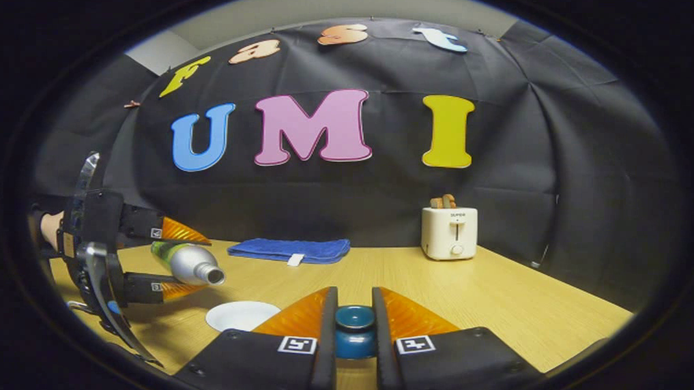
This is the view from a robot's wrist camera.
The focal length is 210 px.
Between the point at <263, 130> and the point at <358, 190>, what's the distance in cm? 36.6 cm.
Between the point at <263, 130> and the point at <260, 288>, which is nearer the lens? The point at <260, 288>.
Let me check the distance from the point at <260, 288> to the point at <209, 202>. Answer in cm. 51.5 cm.
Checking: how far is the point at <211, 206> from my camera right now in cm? 63.4 cm.
